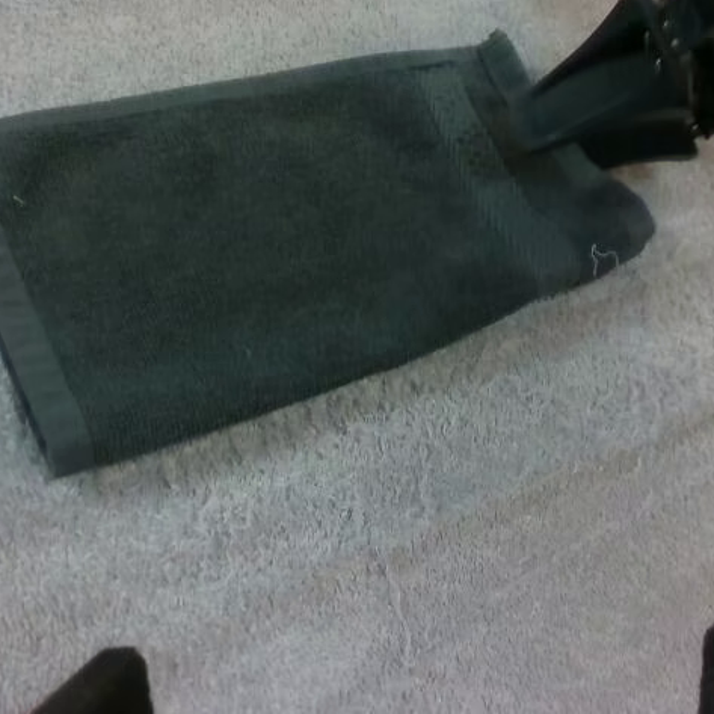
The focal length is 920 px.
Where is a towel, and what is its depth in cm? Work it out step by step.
Location: (286, 239)
Edge pixels: (255, 77), (356, 380)
Size in pixels = √((356 − 255)² + (380 − 77)²) = 319 px
Real size ≈ 14.4 cm
Distance = focal length × real size / size in pixels = 920 × 14.4 / 319 = 41.5 cm
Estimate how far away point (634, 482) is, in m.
0.43
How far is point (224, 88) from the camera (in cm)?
40.1
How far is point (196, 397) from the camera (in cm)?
34.4
